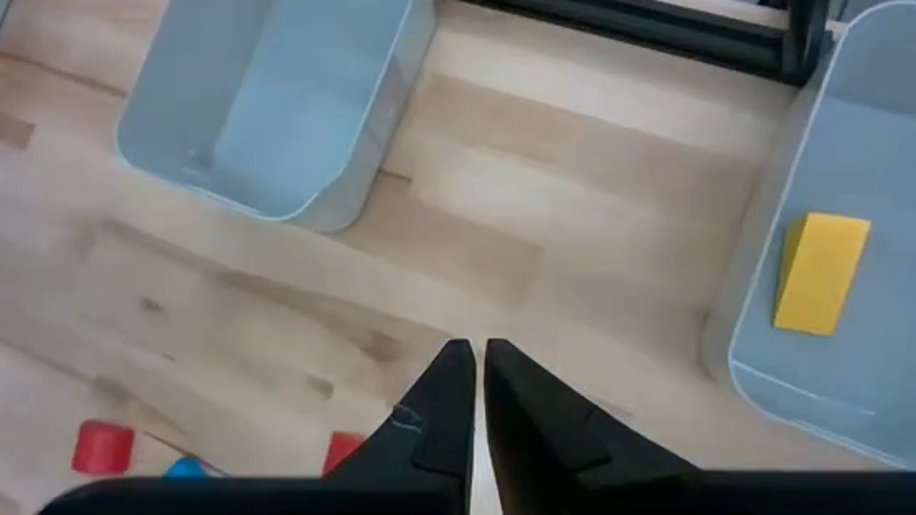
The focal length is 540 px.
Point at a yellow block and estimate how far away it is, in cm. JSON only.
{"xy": [821, 273], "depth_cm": 28.1}
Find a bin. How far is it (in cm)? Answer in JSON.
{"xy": [901, 395], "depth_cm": 28.5}
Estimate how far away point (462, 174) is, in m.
0.350
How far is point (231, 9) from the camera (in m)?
0.358
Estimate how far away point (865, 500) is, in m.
0.035
